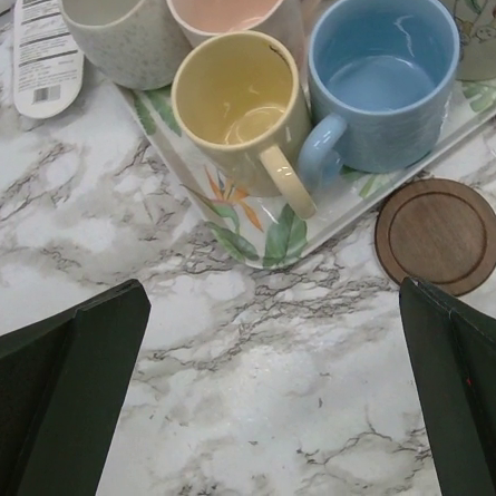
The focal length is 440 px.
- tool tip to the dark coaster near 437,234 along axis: 12 centimeters
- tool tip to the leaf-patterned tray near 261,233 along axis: 14 centimeters
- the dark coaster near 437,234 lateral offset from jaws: 11 centimeters to the right
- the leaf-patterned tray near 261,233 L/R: left
